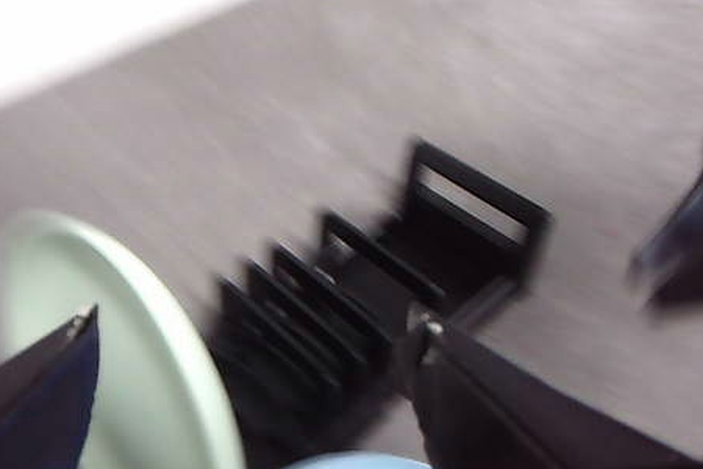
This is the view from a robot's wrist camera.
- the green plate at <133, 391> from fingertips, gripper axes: Left 65mm / down 166mm / forward 205mm
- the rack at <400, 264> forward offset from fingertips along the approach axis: 309mm
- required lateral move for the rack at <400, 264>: Right
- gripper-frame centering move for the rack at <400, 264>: Right 97mm / down 142mm
